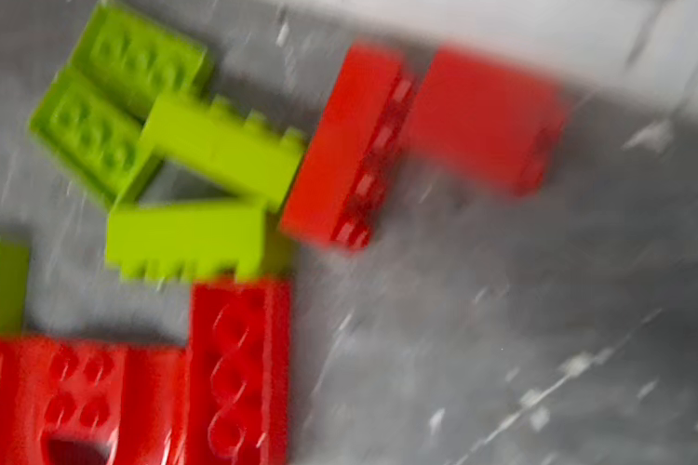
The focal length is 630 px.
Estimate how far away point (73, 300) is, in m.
0.27
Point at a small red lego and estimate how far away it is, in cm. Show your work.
Location: (485, 120)
Endpoints: (418, 93), (553, 147)
Size in the image = sqrt((553 - 418)^2 + (147 - 93)^2) = 145 px
Real size: about 4.3 cm
Depth = focal length * real size / size in the image = 630 * 4.3 / 145 = 18.7 cm
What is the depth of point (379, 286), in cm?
22.2
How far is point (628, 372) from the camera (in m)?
0.19
